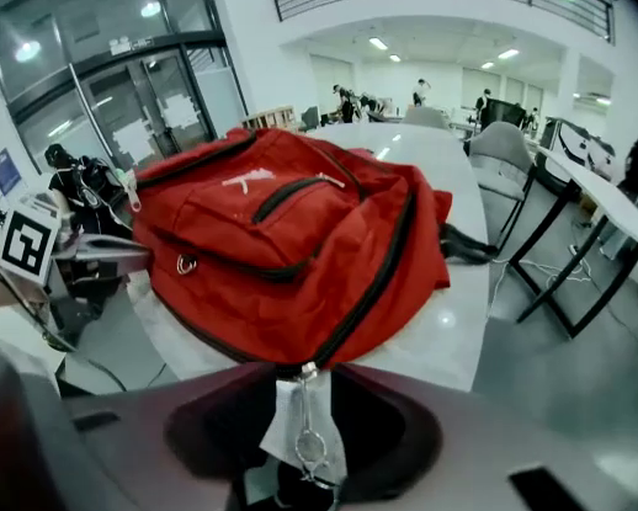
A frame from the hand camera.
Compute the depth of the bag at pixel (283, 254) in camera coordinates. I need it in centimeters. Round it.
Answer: The bag at pixel (283, 254) lies at roughly 16 centimeters from the camera.
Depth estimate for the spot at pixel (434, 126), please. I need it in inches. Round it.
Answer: In camera coordinates, the spot at pixel (434, 126) has a depth of 43 inches.
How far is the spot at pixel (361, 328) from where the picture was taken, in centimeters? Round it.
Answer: Along the camera's viewing axis, the spot at pixel (361, 328) is 13 centimeters out.
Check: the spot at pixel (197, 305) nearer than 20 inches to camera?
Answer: Yes.
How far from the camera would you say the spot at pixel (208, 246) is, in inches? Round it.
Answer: The spot at pixel (208, 246) is at a depth of 7 inches.
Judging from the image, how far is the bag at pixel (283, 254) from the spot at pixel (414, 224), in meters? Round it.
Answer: The real-world distance between the bag at pixel (283, 254) and the spot at pixel (414, 224) is approximately 0.13 meters.
